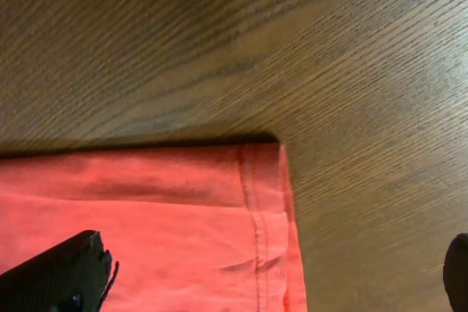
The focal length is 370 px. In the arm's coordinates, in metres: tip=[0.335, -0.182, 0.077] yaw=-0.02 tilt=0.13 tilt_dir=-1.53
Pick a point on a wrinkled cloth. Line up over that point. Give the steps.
Wrinkled cloth: at (189, 210)
Going straight down, the gripper lands at: (275, 92)
Offset right in the image: about -0.045 m
Offset up in the image: about -0.068 m
Image right, in the arm's axes = (cos(yaw), sin(yaw)) = (cos(-0.02), sin(-0.02)) = (1.000, -0.020)
Image up, in the arm's axes = (-sin(yaw), cos(yaw)) = (0.020, 1.000)
Move = offset right * image right + offset up * image up = -0.045 * (1.000, -0.020) + (-0.068) * (0.020, 1.000) = (-0.046, -0.067) m
Target = tip + move = (0.335, -0.182) + (-0.046, -0.067) = (0.289, -0.249) m
Length of the move = sqrt((-0.046)^2 + (-0.067)^2) = 0.081 m
Lined up before the move (within 0.02 m)? 0.081 >= 0.02, so no
